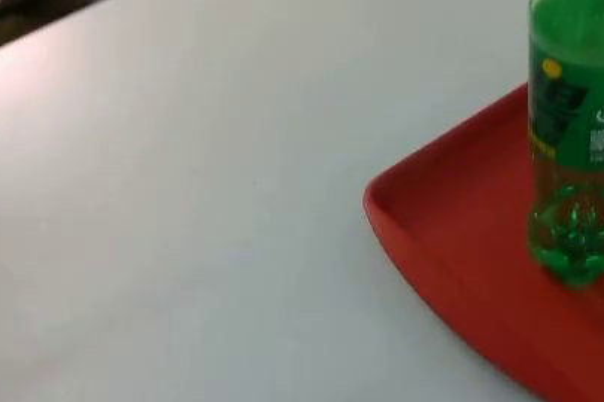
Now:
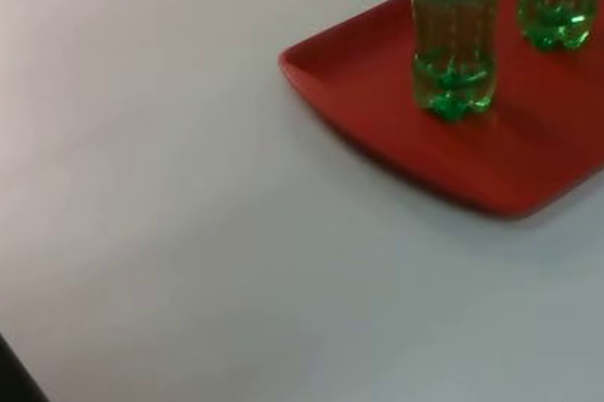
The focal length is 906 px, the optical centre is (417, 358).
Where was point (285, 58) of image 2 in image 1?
[371, 196]
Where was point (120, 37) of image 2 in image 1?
[176, 155]
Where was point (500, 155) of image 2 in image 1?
out of view
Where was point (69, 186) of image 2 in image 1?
[114, 389]
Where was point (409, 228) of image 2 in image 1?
out of view
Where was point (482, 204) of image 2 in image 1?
out of view
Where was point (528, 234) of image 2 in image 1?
out of view
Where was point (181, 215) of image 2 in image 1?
out of view
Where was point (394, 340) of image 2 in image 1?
out of view
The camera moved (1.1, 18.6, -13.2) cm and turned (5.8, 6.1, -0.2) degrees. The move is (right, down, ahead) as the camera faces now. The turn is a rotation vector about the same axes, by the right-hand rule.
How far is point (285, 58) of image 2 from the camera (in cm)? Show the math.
In image 1: (371, 196)
Lens distortion: small
Without the rotation = (371, 196) rotated by (-5.8, -6.1, 0.2) degrees = (275, 288)
Disparity in y = 288 - 58 = 230 px
Pixels from centre = 288 - 358 = -70 px
Depth = (focal length * move down - pixels from centre * move ahead) / disparity = (906 * 18.6 - (-70) * (-13.2)) / 230 = (16851.6 - 924) / 230 = 15927.6 / 230 = 69.3 cm
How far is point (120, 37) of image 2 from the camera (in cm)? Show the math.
In image 1: (176, 155)
Lens distortion: small
Without the rotation = (176, 155) rotated by (-5.8, -6.1, 0.2) degrees = (75, 243)
Disparity in y = 243 - 37 = 206 px
Pixels from centre = 243 - 358 = -115 px
Depth = (focal length * move down - pixels from centre * move ahead) / disparity = (906 * 18.6 - (-115) * (-13.2)) / 206 = (16851.6 - 1518) / 206 = 15333.6 / 206 = 74.4 cm
